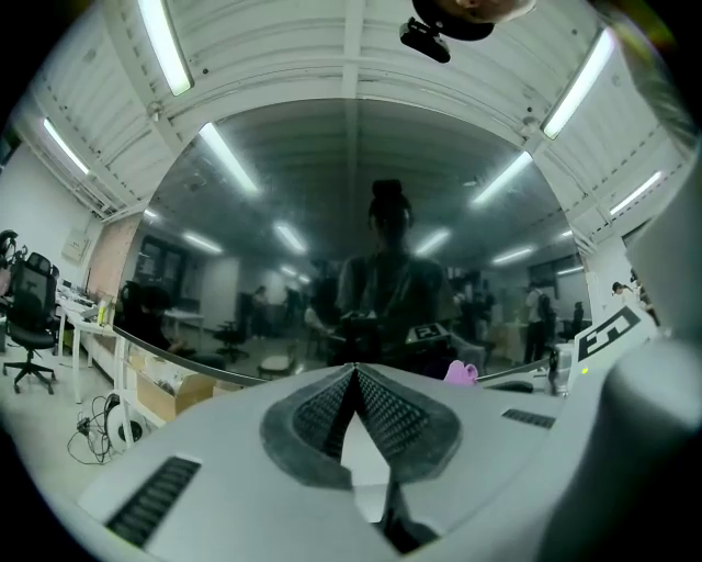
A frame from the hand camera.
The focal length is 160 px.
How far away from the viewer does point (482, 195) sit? Approximately 1.488m
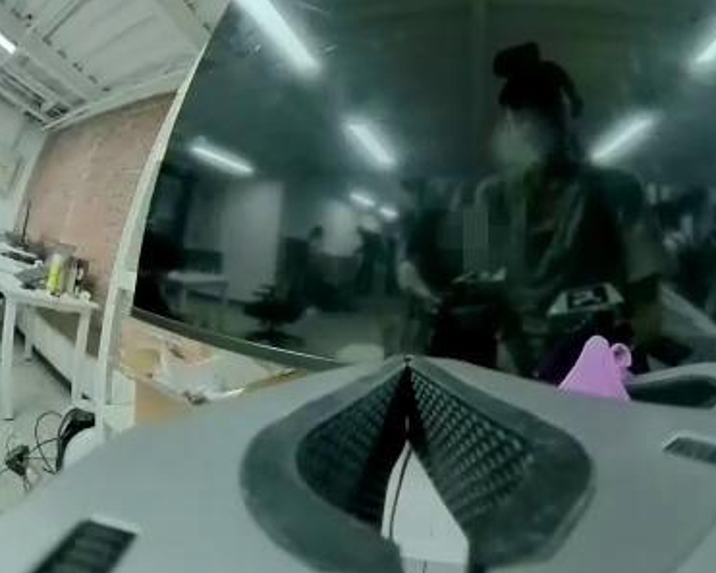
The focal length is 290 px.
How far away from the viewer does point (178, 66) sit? Approximately 1.709m
